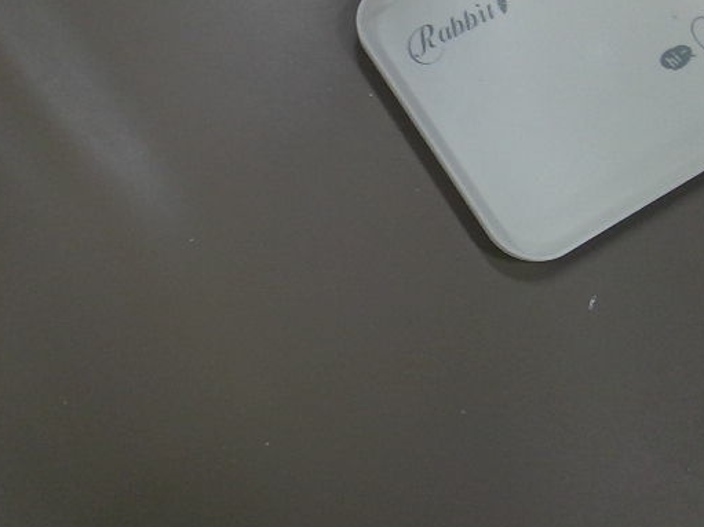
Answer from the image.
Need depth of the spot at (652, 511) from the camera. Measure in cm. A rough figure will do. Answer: 38 centimeters
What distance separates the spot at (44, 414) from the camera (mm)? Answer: 359 millimeters
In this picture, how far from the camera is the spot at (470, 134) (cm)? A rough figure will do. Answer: 43 centimeters
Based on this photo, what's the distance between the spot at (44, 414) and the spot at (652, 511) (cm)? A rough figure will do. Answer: 36 centimeters
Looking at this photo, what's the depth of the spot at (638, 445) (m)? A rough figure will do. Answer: 0.39 meters
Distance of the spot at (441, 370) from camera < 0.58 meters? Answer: Yes
